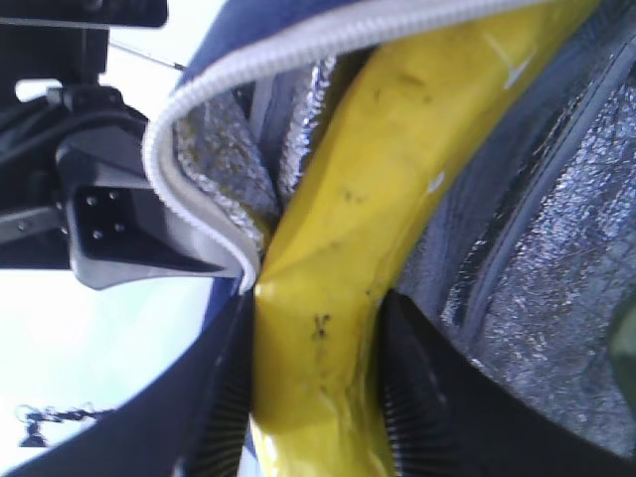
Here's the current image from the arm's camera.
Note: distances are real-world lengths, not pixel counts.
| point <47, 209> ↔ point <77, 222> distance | 0.014 meters |
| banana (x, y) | <368, 239> |
